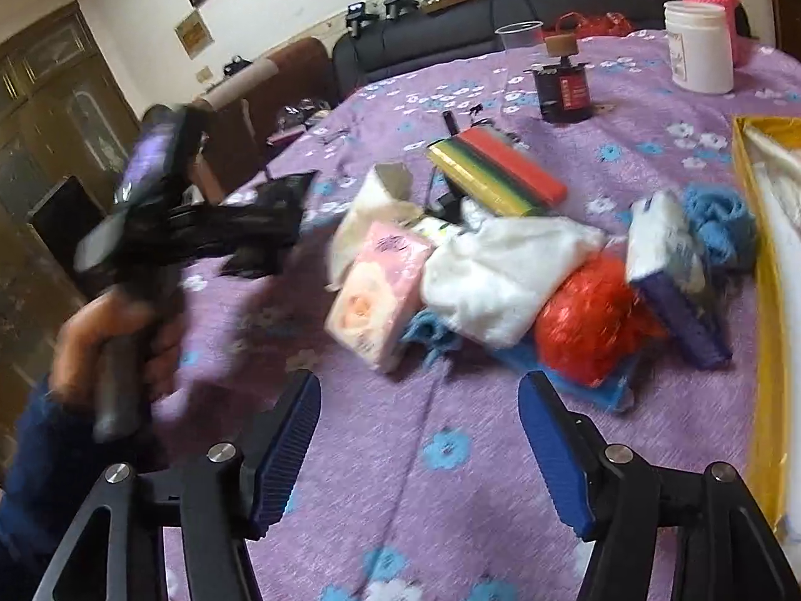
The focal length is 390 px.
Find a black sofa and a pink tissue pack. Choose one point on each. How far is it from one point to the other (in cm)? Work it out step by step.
Black sofa: pixel (486, 12), depth ≈ 125.8 cm
Pink tissue pack: pixel (377, 294), depth ≈ 21.6 cm
Offset across the image ≈ 110.1 cm
Depth offset = 125.8 − 21.6 = 104.2 cm
Straight-line distance = √(offset across the image² + depth offset²) = √(110.1² + 104.2²) = 151.6 cm
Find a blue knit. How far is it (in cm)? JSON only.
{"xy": [721, 219], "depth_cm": 15.1}
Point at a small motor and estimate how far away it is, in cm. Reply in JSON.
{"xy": [564, 90], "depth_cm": 33.4}
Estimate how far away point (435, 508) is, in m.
0.15
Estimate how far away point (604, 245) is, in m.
0.17
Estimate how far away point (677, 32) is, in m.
0.30
